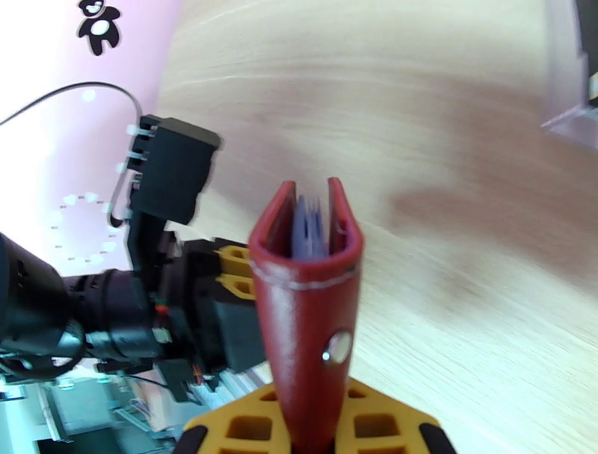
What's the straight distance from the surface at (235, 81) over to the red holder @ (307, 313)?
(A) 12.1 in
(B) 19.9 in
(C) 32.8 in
A
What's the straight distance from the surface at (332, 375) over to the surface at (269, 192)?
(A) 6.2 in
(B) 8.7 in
B
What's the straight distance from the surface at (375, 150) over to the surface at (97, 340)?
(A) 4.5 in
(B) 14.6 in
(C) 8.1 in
C
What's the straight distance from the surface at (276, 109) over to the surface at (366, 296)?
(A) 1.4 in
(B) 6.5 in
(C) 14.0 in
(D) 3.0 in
B
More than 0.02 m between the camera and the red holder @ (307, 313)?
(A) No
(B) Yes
B
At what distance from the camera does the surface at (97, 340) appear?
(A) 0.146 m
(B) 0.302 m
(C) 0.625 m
A
